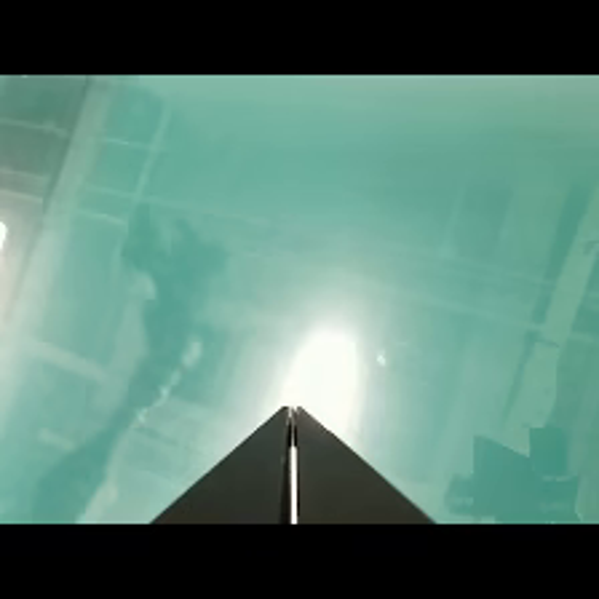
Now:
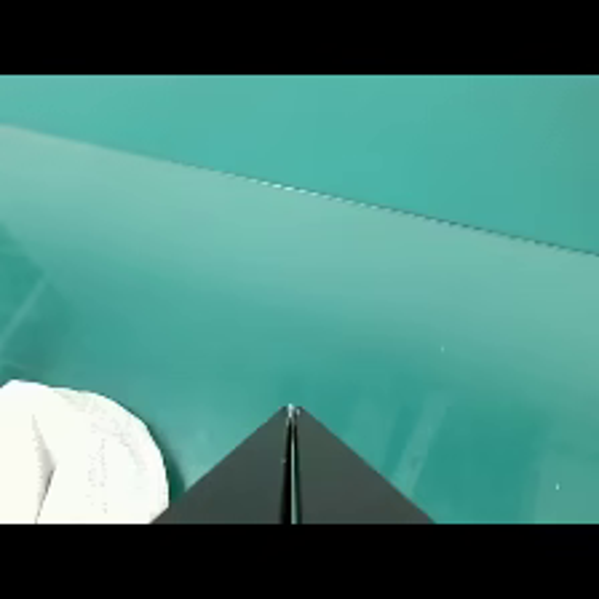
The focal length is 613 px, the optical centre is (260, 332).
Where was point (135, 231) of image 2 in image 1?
out of view
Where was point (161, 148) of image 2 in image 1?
out of view
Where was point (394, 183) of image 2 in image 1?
out of view
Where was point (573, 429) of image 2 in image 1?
out of view
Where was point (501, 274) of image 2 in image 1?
out of view
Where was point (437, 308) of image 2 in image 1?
out of view
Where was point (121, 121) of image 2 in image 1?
out of view
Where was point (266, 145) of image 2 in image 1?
out of view
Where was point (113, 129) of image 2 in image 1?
out of view
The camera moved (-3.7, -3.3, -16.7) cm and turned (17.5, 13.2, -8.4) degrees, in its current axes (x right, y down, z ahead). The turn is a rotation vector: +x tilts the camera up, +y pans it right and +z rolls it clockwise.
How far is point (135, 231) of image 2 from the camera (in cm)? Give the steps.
Same point in image 1: out of view, so can't triangulate
Estimated depth ≈ 75.8 cm
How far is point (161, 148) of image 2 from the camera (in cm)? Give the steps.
Same point in image 1: out of view, so can't triangulate
Estimated depth ≈ 79.8 cm
